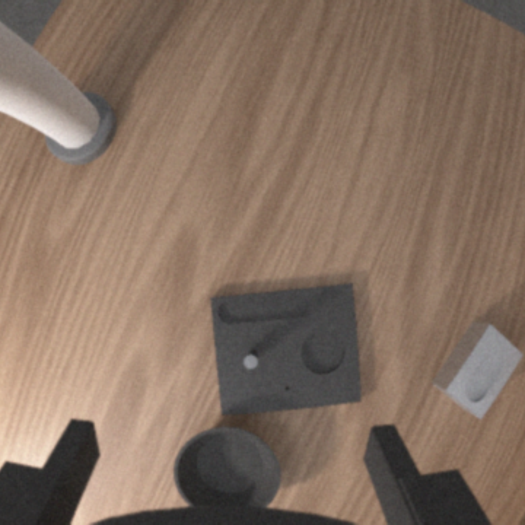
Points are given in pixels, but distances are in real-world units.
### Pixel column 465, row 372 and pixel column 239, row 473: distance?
26.2 centimetres.

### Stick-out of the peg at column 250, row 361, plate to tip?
4.4 centimetres.

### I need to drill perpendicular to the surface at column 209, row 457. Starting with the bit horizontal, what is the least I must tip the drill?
90 deg.

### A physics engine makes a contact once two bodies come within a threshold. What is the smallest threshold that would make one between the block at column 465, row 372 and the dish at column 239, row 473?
18.3 centimetres.

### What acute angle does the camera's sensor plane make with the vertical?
85 deg.

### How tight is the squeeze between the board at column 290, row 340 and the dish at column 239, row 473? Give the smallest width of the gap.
1.4 centimetres.

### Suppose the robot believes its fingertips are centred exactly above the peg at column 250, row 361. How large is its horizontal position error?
1.1 centimetres.

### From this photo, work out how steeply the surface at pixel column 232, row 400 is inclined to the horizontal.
0 deg.

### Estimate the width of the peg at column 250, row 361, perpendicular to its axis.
1.2 centimetres.

